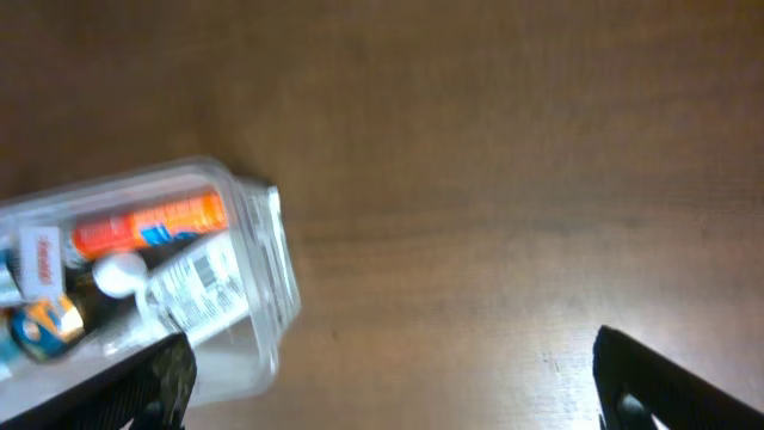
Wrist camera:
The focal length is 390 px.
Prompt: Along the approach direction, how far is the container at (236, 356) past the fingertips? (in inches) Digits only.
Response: 6.7

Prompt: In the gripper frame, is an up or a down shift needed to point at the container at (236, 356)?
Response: down

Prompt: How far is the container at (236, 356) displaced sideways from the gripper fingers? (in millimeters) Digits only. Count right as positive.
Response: -119

